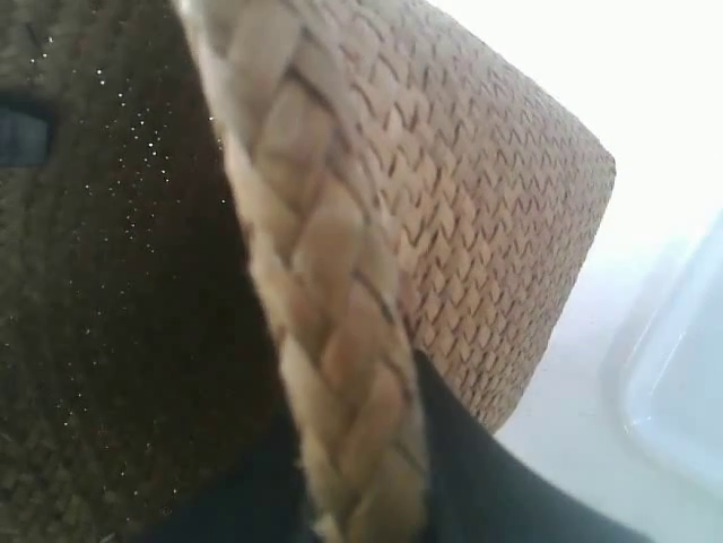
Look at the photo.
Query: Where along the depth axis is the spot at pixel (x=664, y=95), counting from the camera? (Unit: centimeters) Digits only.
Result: 35.6
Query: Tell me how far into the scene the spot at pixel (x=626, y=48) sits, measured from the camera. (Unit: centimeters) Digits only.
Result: 37.6
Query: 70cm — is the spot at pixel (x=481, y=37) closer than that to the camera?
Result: Yes
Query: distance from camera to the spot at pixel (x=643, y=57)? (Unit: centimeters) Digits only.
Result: 36.9
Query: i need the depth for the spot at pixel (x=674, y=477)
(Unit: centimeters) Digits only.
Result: 29.7
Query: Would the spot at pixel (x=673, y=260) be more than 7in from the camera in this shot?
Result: Yes
